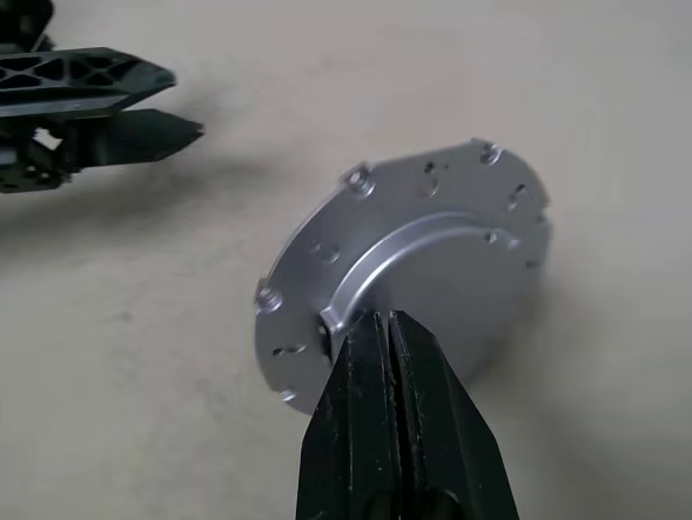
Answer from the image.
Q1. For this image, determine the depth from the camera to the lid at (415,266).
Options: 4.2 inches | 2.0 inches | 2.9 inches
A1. 4.2 inches

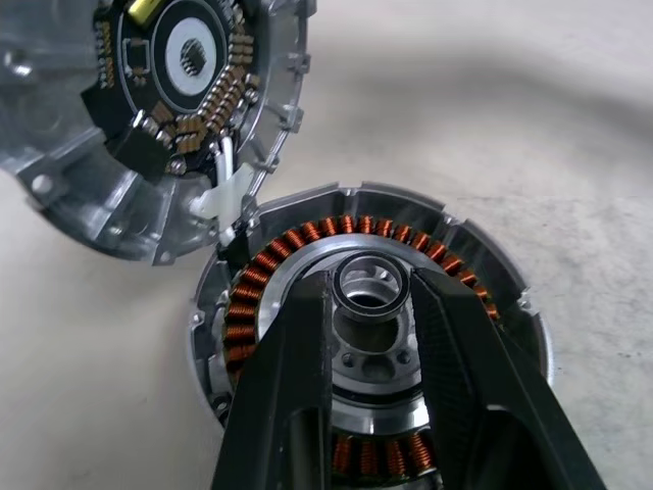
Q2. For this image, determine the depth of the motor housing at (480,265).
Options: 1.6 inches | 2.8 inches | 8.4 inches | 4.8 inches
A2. 4.8 inches

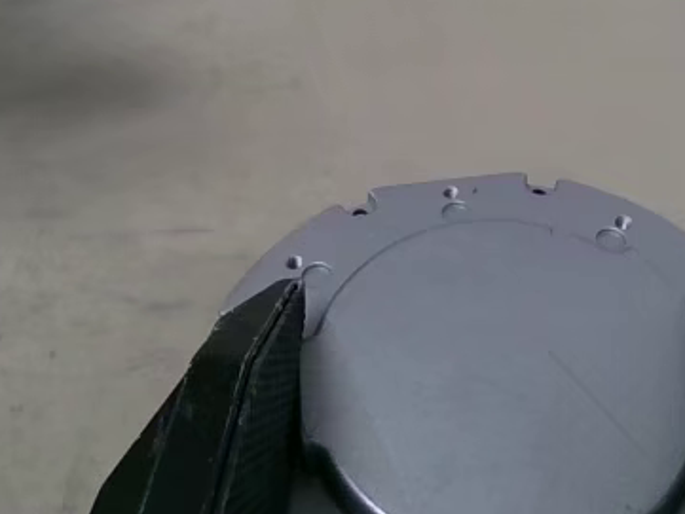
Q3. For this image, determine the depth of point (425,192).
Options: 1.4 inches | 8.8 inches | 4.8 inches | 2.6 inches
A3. 4.8 inches

